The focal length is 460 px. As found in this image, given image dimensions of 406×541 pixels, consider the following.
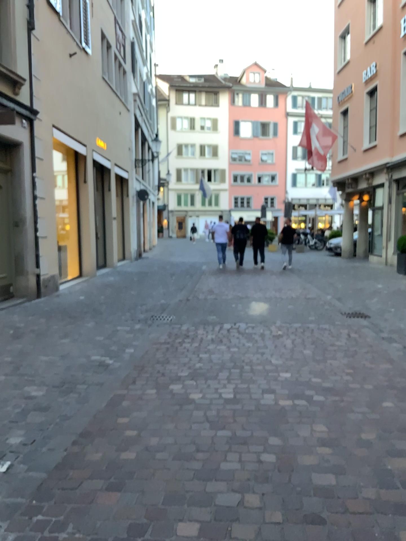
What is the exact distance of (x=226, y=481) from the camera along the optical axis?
2305 mm

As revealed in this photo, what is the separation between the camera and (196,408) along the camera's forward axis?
330 centimetres

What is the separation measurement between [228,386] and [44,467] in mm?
1624

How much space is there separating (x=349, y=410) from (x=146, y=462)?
1519 mm

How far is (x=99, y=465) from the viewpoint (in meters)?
2.53

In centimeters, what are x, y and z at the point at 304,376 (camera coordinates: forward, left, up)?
(395, -89, -97)

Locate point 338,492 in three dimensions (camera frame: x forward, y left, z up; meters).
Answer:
(2.20, -0.66, -1.10)

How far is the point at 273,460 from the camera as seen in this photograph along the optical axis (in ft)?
8.22

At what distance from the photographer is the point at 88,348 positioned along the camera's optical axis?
498cm

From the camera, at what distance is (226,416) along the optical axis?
3.12 m

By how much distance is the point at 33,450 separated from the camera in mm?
2738

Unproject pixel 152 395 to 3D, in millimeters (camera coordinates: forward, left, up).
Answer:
(3598, 394, -1033)

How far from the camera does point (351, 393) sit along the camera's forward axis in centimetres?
354

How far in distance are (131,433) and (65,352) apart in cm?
213

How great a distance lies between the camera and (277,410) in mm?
3219
